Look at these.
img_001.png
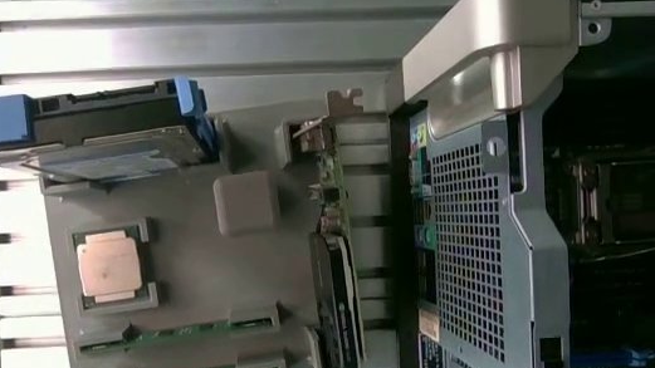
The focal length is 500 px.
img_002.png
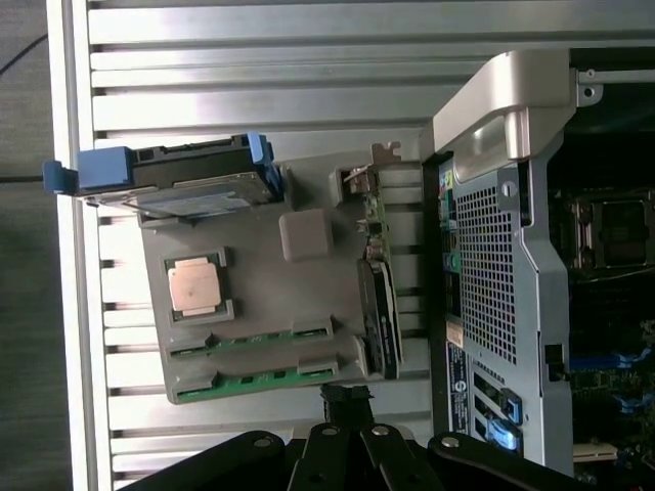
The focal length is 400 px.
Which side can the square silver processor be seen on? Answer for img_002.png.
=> left
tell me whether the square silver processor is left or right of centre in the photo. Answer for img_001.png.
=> left
